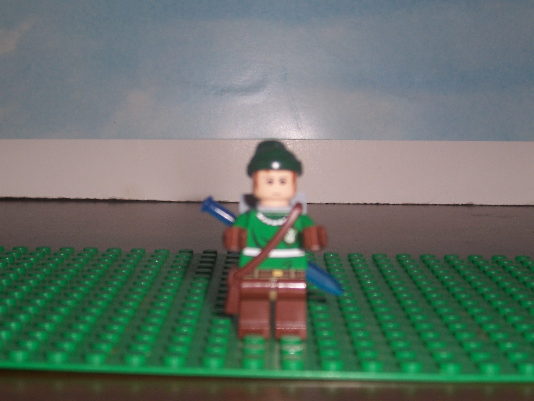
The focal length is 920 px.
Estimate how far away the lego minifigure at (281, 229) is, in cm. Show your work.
Opposite edges: (272, 139), (268, 338)
Physical size: about 4.5 cm
Apparent size = sqrt((272 - 268)^2 + (338 - 139)^2) = 199 px
Depth = focal length * physical size / apparent size = 920 * 4.5 / 199 = 20.8 cm
